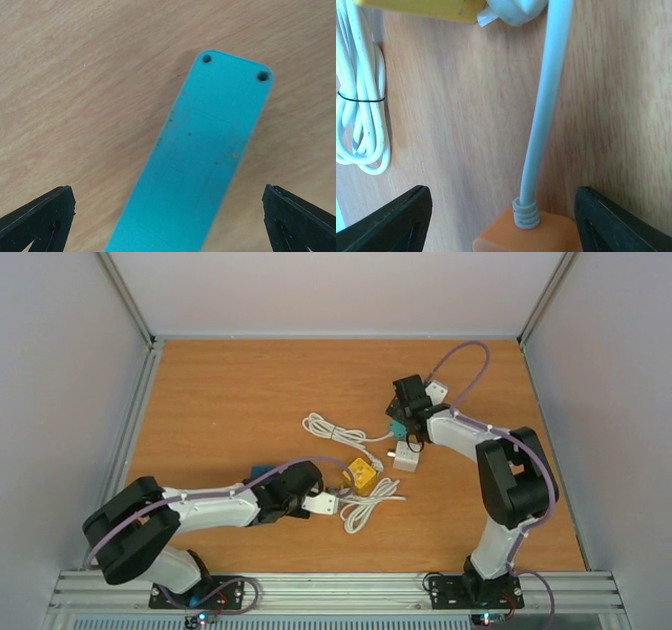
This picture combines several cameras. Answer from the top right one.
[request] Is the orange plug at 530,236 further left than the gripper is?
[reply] no
